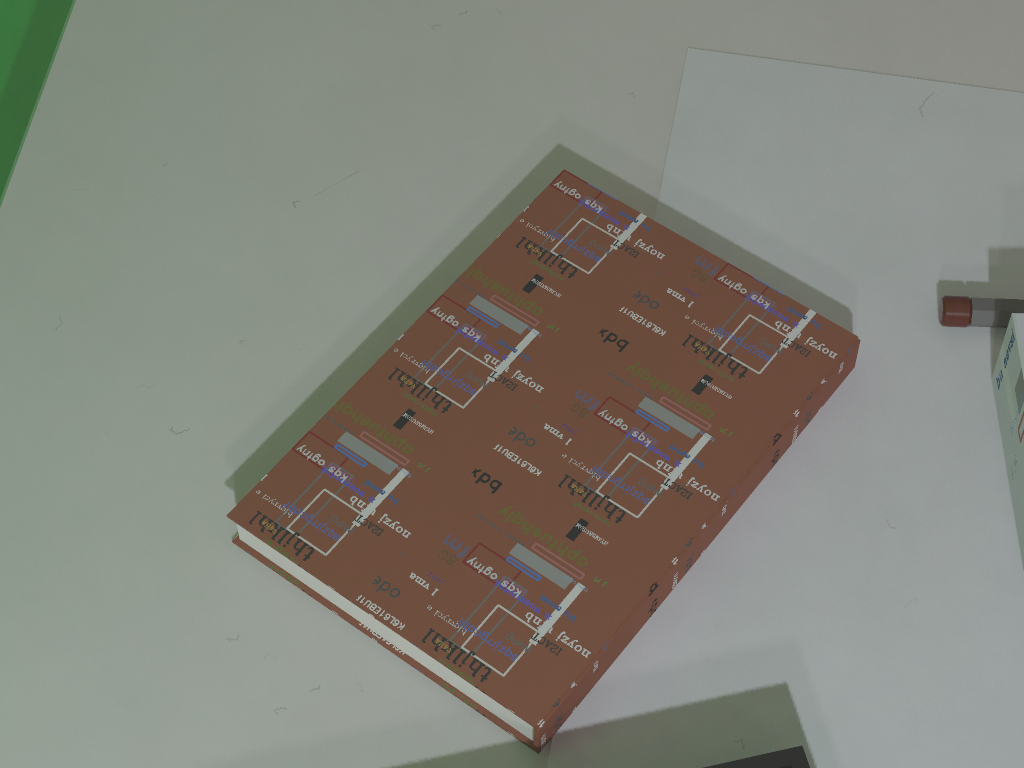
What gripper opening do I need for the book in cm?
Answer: My estimate is 12 centimetres.
